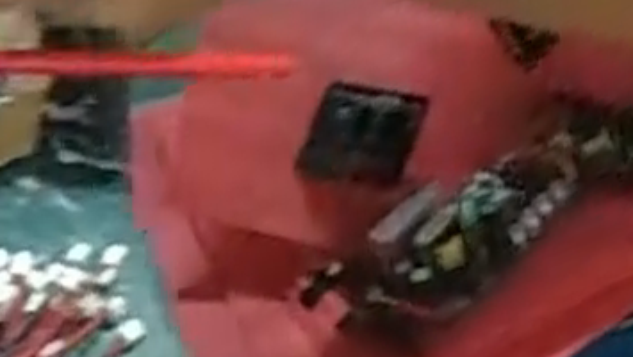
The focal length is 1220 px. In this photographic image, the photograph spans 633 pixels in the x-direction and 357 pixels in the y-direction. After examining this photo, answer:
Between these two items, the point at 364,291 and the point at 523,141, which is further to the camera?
the point at 523,141

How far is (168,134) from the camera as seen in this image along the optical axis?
0.947m

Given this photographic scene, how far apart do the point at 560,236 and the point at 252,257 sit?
263mm

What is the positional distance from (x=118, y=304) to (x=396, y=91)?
1.944ft

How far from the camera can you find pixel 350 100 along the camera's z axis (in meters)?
1.016

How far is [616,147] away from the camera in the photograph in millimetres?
1038

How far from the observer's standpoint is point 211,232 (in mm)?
1040

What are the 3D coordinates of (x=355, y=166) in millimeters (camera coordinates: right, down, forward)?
(33, -10, 1063)

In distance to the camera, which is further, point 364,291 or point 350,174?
point 350,174

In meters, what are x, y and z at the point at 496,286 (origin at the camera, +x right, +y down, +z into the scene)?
(0.138, 0.084, 0.956)

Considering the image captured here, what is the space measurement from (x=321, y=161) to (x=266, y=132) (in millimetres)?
72

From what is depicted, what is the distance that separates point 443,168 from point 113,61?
607 millimetres

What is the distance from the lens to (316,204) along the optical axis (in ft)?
3.506

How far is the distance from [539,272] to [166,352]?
1.856 feet

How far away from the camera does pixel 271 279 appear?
3.576ft

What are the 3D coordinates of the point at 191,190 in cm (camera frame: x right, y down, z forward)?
(-10.3, 0.9, 100.0)

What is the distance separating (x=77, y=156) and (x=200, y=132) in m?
0.453

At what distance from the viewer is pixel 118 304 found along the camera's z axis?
458 millimetres

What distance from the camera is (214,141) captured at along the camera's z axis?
3.197 ft

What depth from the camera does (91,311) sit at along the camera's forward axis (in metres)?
0.452
